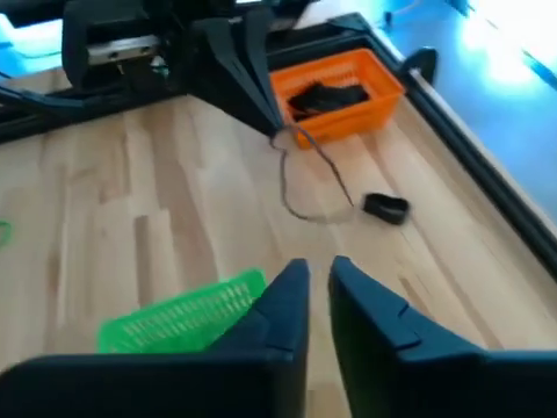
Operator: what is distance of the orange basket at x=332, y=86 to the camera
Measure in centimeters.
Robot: 52.0 cm
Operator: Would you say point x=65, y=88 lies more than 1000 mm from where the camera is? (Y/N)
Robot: N
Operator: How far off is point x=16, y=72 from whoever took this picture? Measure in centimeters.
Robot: 70.9 cm
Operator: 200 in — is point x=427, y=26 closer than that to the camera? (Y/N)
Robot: Y
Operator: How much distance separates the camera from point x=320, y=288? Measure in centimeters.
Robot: 38.7 cm
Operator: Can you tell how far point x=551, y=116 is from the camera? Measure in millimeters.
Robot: 1653 mm
